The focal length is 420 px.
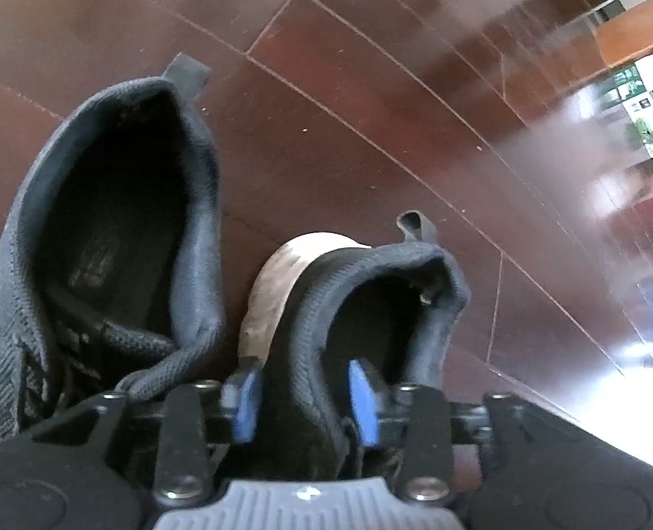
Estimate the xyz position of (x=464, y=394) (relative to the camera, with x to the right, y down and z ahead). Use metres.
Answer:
(0.154, 0.143, 0.431)

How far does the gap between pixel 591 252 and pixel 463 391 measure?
0.513 meters

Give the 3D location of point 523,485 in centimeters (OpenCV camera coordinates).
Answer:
(3.2, 3.5, 5.5)

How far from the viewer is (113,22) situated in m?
0.301

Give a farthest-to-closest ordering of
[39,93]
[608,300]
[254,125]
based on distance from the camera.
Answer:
[608,300] > [254,125] > [39,93]

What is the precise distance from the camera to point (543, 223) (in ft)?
2.031

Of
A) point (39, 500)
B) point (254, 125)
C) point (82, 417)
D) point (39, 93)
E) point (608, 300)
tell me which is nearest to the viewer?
point (39, 500)

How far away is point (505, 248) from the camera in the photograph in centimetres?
54.0

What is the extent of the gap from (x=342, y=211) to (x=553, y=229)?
1.463ft

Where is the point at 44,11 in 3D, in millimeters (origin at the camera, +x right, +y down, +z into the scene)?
(-256, -238, 266)

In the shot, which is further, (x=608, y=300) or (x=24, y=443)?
(x=608, y=300)

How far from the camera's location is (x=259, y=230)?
13.27 inches

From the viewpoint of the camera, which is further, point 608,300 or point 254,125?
point 608,300

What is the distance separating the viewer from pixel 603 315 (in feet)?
2.321

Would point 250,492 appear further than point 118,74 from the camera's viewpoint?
No

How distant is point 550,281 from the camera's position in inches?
23.45

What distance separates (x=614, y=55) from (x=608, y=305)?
4.514 feet

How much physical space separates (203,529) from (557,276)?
27.24 inches

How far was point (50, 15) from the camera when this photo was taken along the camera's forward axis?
26.9 cm

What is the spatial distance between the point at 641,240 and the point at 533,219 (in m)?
0.744

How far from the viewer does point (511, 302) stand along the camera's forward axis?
523 millimetres

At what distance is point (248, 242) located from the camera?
0.328 meters

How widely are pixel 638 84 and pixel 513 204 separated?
1.431 metres
